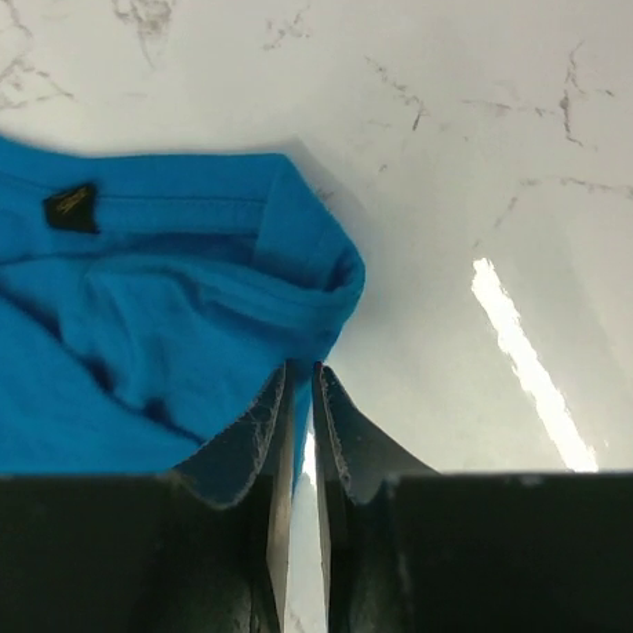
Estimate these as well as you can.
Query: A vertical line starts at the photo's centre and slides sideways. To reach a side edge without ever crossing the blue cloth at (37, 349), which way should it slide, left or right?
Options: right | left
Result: right
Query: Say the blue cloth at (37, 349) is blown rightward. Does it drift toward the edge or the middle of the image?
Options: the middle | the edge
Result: the middle
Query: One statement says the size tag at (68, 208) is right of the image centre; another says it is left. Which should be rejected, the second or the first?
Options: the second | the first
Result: the first
